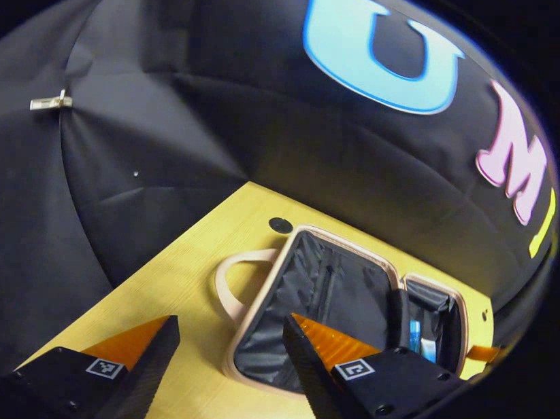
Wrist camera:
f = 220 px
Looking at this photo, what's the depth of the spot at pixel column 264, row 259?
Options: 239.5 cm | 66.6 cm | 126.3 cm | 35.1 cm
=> 35.1 cm
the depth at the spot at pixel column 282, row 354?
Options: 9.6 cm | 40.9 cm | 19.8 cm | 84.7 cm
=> 19.8 cm
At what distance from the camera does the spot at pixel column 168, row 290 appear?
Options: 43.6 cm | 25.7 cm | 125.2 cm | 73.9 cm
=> 25.7 cm
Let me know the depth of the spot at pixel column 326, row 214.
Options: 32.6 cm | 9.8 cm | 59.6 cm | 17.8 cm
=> 59.6 cm
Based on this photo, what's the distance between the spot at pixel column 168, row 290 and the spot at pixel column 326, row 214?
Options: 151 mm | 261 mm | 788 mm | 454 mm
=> 454 mm
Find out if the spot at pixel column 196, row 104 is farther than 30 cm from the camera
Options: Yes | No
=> Yes
